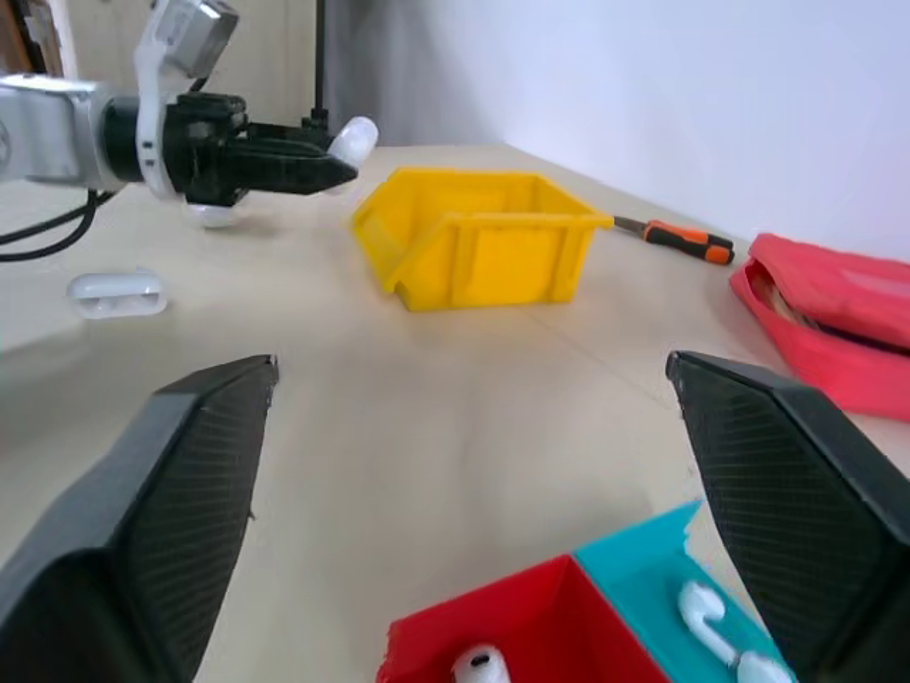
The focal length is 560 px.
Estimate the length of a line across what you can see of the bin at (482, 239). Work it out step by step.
Actual span ≈ 18.6 cm
Edge pixels: (359, 239), (590, 239)
Apparent span = 590 − 359 = 231 px
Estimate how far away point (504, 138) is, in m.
1.009
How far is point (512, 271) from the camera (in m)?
0.444
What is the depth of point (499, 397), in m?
0.352
